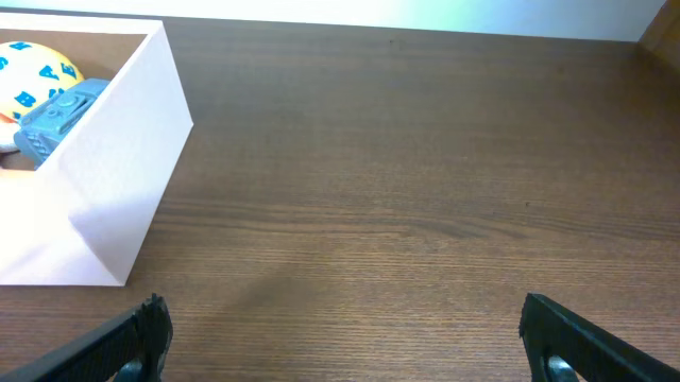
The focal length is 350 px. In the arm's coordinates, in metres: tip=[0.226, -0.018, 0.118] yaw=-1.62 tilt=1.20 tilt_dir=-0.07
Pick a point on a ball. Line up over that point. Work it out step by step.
Ball: pixel (38, 73)
Where the gripper would land: below the picture
Offset right in the picture: about -0.225 m
Offset up in the picture: about 0.198 m
Picture right, in the arm's axes = (cos(yaw), sin(yaw)) = (cos(-1.62), sin(-1.62)) = (-0.049, -0.999)
Picture up, in the arm's axes = (-sin(yaw), cos(yaw)) = (0.999, -0.049)
Move = offset right * picture right + offset up * picture up = -0.225 * (-0.049, -0.999) + 0.198 * (0.999, -0.049) = (0.209, 0.215) m
Goal = tip + move = (0.226, -0.018) + (0.209, 0.215) = (0.435, 0.197) m
Length of the move = sqrt(0.209^2 + 0.215^2) = 0.300 m
Lined up to begin with (within 0.02 m)? 0.300 >= 0.02, so no
